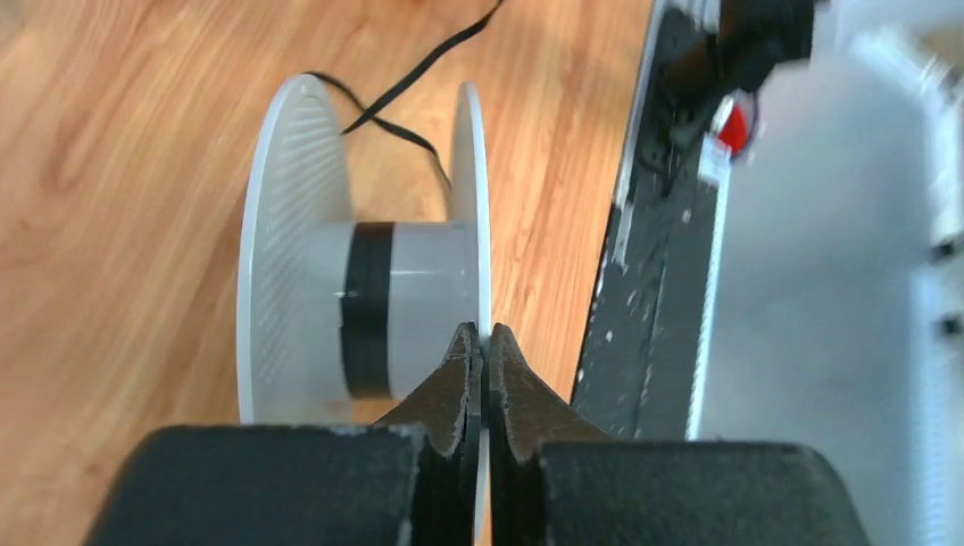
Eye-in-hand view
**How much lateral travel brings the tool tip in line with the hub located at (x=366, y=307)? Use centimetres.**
Left by 4.4 centimetres

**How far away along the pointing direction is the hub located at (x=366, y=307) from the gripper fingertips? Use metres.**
0.024 metres

